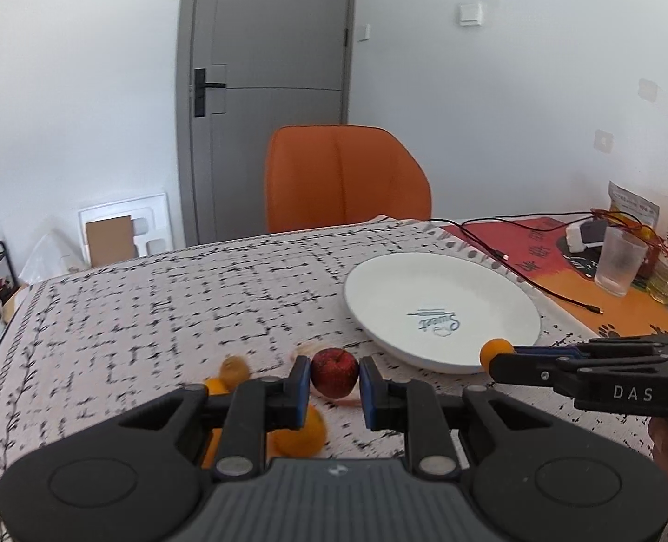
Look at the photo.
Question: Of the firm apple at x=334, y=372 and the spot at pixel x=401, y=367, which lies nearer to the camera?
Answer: It's the firm apple at x=334, y=372.

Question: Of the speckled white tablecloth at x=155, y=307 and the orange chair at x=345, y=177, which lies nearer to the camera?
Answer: It's the speckled white tablecloth.

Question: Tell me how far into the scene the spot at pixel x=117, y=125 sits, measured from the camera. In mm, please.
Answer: I'd say 1255 mm.

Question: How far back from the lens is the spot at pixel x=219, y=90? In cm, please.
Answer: 140.2 cm.

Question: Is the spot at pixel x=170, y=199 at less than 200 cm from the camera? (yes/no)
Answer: yes

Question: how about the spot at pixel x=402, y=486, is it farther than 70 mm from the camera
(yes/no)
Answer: no

